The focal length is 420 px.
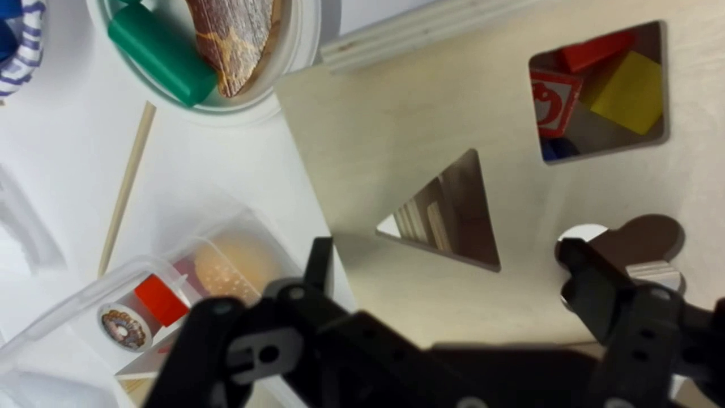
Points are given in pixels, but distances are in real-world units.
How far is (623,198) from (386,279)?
90 millimetres

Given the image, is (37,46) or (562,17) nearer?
(562,17)

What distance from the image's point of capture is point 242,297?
0.871ft

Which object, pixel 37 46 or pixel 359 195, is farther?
pixel 37 46

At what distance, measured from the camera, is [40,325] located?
26.7 centimetres

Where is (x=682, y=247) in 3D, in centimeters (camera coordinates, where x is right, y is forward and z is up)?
(10.8, 14.3, -1.4)

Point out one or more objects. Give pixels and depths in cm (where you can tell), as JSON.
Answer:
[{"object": "white dish", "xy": [306, 48], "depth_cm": 24.6}, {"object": "clover-shaped cut-out", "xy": [645, 238]}, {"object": "wooden shape-sorter box", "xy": [408, 136], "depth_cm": 14.0}, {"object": "square cut-out", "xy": [600, 92], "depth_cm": 21.3}, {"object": "red-bordered picture block", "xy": [549, 105], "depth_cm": 21.4}]

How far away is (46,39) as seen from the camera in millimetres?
296

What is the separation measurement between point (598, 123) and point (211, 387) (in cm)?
23.5

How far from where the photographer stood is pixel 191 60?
0.856 feet

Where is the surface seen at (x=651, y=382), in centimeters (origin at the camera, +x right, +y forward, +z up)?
(5.2, 7.6, -3.2)

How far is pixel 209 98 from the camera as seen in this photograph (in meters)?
0.28

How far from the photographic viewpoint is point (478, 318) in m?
0.17

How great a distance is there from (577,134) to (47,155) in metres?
0.40

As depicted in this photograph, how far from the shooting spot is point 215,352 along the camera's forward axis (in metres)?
0.09

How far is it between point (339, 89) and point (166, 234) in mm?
279

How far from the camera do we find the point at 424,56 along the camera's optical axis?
0.13 metres

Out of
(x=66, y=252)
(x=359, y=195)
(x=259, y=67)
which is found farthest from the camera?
(x=66, y=252)
